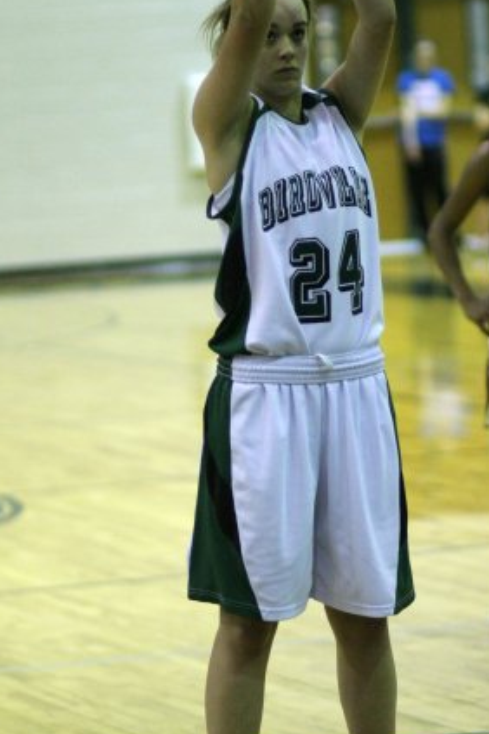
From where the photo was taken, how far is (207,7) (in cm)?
2732

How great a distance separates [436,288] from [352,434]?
17645mm

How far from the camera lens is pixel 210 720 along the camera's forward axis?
548 centimetres

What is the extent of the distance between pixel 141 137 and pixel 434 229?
18.7 meters

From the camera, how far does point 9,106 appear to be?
2665cm

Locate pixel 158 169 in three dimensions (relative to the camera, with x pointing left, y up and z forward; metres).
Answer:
(0.74, 1.71, 27.34)

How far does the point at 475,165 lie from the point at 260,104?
3.17 metres

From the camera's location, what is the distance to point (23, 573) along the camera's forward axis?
996 cm

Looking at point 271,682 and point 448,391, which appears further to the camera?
point 448,391

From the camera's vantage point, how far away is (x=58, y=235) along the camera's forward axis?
26926 millimetres

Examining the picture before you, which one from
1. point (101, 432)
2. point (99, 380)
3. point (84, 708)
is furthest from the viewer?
point (99, 380)

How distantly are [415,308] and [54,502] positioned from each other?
964 cm

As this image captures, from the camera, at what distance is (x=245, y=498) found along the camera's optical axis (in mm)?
5348

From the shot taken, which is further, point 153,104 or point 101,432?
point 153,104

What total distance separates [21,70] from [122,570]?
56.0 ft

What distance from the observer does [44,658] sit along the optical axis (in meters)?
8.28

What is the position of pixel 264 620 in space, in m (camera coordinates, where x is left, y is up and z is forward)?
(-0.03, -0.43, 5.31)

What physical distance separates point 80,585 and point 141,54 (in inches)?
699

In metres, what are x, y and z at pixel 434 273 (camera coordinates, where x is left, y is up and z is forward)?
(-1.48, 0.73, 24.71)

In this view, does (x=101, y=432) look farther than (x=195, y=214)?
No

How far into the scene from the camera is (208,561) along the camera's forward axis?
17.9 ft

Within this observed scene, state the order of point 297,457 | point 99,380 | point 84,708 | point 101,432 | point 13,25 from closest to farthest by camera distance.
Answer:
point 297,457 → point 84,708 → point 101,432 → point 99,380 → point 13,25

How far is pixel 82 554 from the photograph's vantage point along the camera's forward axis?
1036 centimetres
